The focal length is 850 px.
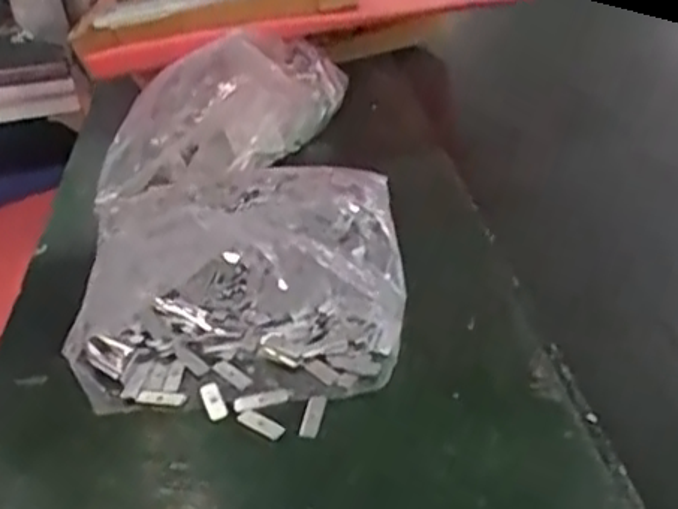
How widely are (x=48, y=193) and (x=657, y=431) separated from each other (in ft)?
2.013

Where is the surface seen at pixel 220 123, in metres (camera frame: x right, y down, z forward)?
(-0.080, -0.088, 0.578)

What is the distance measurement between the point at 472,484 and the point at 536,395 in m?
0.062

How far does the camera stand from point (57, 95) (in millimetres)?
892

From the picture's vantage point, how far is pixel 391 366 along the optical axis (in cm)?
39.4

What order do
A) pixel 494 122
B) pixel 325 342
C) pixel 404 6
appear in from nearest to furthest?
pixel 325 342 → pixel 494 122 → pixel 404 6

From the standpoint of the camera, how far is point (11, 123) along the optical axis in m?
0.930

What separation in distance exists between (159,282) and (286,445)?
0.127m

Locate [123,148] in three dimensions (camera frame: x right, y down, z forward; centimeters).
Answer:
(-14.2, -7.0, 56.9)

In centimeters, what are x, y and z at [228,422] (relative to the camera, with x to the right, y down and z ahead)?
(-5.0, 7.7, 39.0)

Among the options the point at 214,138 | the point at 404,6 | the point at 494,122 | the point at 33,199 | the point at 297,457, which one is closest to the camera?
the point at 297,457

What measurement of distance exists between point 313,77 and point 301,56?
17 mm

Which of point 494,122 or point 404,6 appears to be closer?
point 494,122

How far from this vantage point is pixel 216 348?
42.9 cm

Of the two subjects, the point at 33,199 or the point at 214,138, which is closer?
the point at 214,138

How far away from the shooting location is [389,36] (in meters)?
0.750

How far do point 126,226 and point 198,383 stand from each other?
11.7cm

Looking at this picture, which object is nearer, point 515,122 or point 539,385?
point 539,385

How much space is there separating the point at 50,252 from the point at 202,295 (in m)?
0.137

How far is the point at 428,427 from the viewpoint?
37.1 centimetres

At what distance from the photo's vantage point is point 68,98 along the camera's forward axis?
88.4 centimetres

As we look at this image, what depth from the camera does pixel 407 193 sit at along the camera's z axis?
66.5 cm

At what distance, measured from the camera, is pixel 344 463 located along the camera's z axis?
0.358 m
